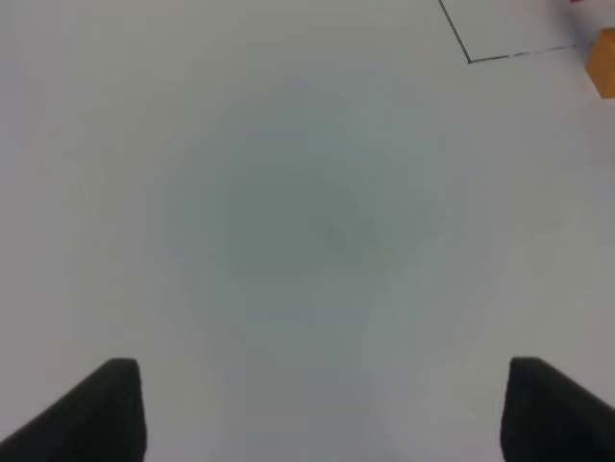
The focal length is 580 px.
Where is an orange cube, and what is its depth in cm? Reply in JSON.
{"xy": [601, 66], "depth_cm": 49.2}
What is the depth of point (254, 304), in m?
0.395
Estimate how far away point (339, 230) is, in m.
0.425
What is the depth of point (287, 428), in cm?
34.6
